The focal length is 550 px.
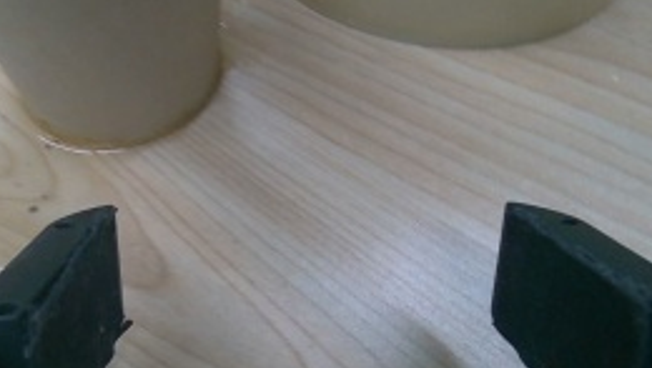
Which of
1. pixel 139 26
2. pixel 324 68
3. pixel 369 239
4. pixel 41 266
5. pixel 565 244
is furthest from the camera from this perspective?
pixel 324 68

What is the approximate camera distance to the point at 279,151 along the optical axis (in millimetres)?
140

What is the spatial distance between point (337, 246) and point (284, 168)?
0.080 ft

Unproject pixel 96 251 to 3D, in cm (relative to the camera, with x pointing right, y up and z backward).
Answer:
(-3.0, -0.9, -6.7)

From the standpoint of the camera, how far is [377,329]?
118 millimetres

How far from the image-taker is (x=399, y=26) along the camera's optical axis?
0.161 m

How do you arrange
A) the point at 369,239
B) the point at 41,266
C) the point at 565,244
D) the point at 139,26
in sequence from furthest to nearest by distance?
1. the point at 369,239
2. the point at 139,26
3. the point at 565,244
4. the point at 41,266

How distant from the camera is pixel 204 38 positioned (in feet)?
0.418

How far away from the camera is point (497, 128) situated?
15.2 cm

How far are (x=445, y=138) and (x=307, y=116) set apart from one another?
37 millimetres

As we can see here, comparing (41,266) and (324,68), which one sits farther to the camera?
(324,68)

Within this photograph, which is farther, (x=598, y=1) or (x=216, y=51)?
(x=598, y=1)

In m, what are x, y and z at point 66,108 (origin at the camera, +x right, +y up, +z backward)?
(-0.060, 0.018, -0.121)

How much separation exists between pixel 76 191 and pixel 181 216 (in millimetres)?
27

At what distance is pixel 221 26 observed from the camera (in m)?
0.162

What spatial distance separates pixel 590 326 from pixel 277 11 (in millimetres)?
126

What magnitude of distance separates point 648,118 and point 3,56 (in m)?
0.164

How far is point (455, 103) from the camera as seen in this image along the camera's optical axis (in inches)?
6.11

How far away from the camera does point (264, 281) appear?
0.396ft

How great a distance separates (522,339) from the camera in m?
0.093

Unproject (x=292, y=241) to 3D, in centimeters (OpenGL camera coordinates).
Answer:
(-0.8, -1.3, -12.7)

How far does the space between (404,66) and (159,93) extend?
7.2cm
